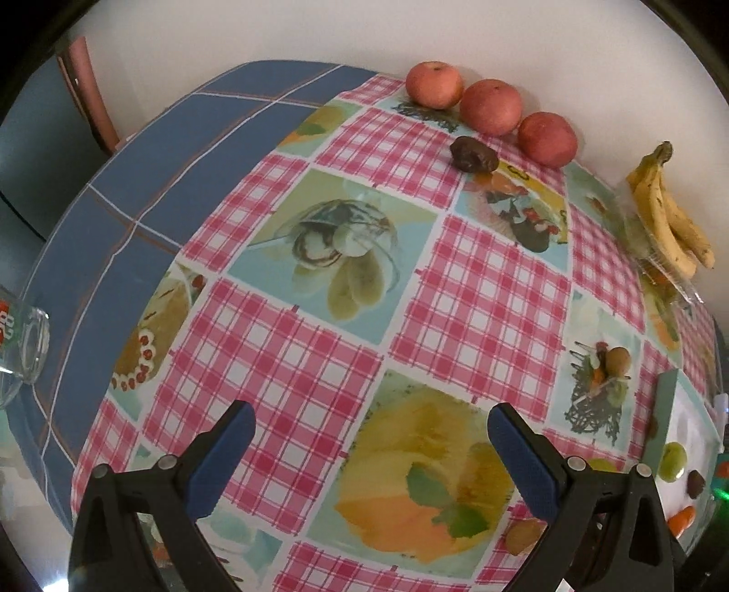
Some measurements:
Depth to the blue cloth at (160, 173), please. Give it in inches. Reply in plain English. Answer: The range from the camera to the blue cloth at (160, 173) is 8.0in.
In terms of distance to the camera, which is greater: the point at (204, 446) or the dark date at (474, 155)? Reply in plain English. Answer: Of the point at (204, 446) and the dark date at (474, 155), the camera is farther from the dark date at (474, 155).
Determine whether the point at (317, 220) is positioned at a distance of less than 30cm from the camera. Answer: yes
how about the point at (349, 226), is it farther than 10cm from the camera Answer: yes
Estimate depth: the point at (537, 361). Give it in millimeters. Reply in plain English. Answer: Seen from the camera, the point at (537, 361) lies at a depth of 172mm.
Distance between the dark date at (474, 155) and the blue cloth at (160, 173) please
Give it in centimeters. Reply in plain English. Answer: The segment joining the dark date at (474, 155) and the blue cloth at (160, 173) has a length of 31.0cm.
